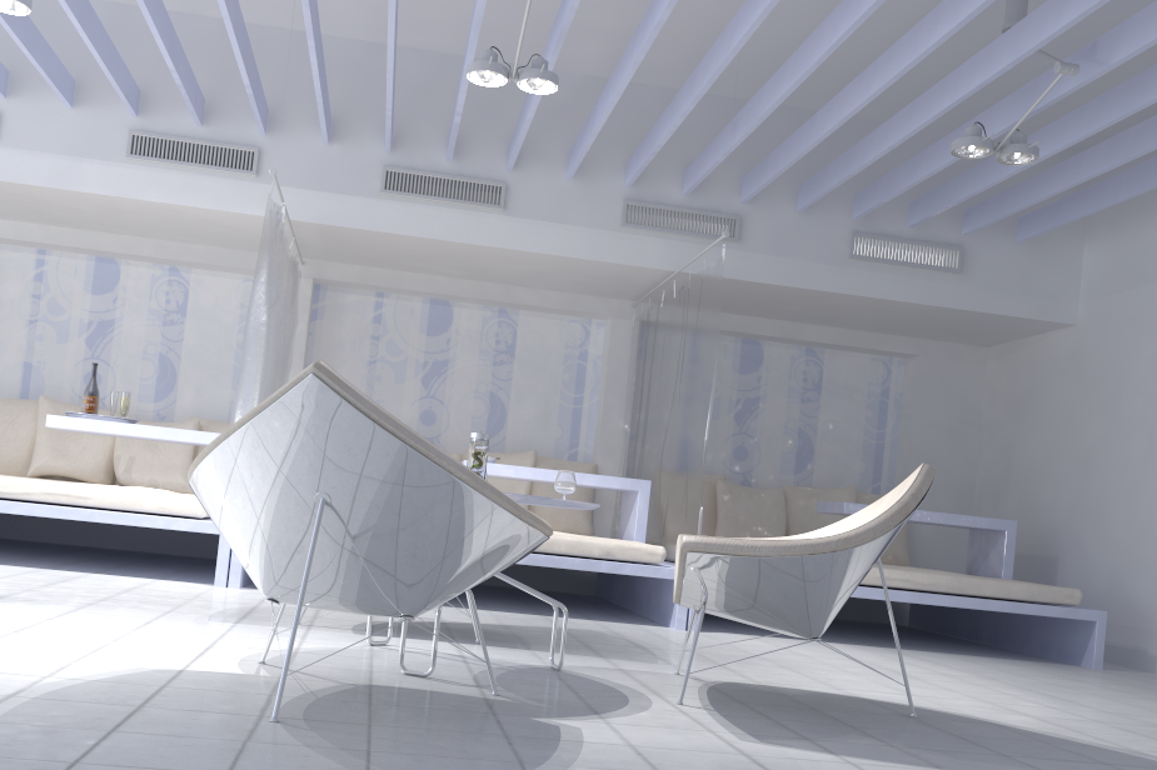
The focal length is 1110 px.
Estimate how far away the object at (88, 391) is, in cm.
609.5
